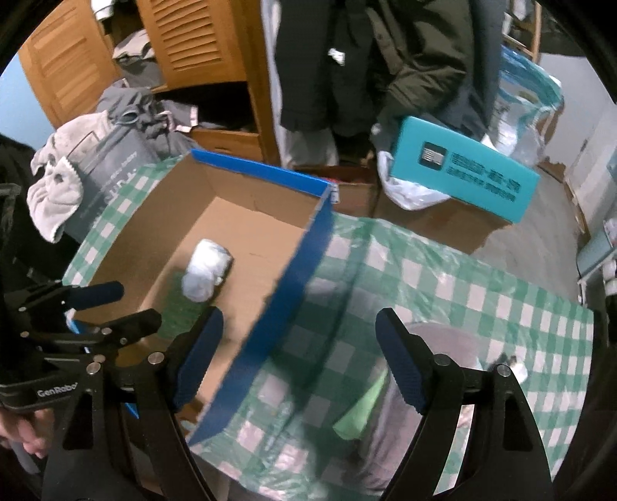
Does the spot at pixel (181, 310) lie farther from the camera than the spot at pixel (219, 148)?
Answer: No
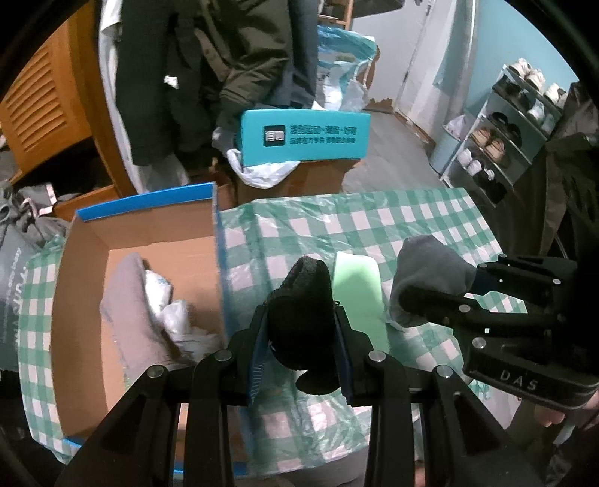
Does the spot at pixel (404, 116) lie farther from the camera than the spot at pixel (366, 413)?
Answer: Yes
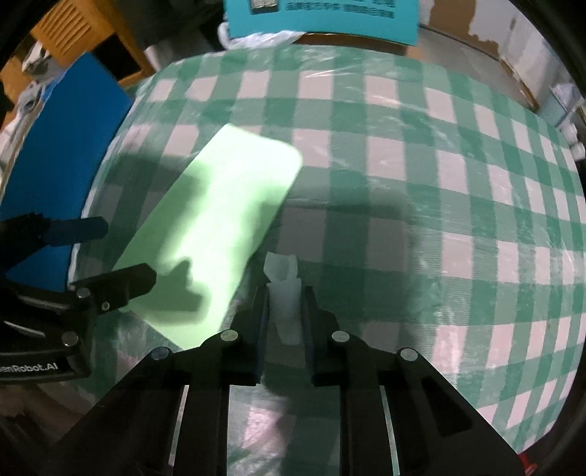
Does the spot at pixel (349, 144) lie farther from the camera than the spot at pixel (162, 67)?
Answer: No
